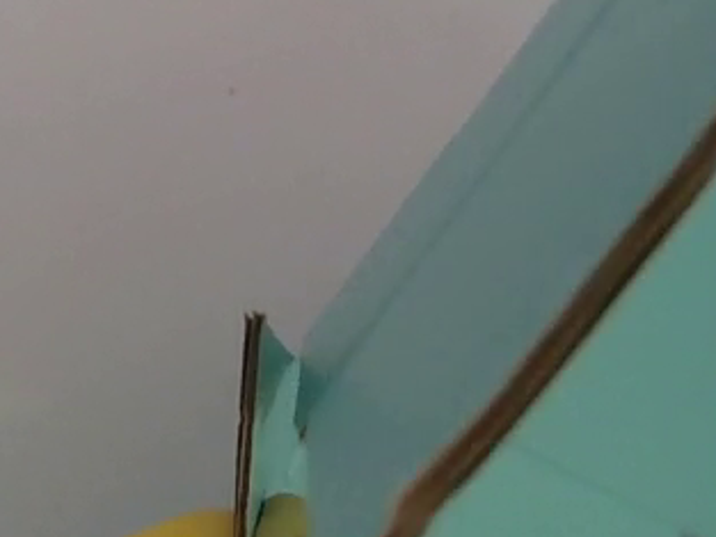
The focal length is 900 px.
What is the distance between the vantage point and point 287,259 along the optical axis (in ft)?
0.74

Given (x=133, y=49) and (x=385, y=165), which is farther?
(x=385, y=165)

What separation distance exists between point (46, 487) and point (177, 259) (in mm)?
61

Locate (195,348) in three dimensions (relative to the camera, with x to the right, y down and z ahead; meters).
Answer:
(-0.037, 0.018, 0.204)

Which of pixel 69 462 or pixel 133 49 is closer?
pixel 69 462

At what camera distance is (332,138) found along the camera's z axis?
0.25 metres

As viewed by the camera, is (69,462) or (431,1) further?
(431,1)

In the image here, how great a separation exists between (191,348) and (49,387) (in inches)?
1.35

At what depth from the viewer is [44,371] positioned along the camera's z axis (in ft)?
0.60

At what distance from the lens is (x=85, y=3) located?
0.22 metres

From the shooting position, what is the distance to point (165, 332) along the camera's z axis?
20.1 cm

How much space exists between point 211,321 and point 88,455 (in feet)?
0.14

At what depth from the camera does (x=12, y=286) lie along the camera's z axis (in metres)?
0.18

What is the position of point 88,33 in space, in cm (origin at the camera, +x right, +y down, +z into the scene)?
(-6.8, -6.0, 21.8)

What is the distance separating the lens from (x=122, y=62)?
22.1 centimetres

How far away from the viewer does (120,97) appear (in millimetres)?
217

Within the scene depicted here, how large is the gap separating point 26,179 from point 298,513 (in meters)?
0.14

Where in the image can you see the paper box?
(694, 387)
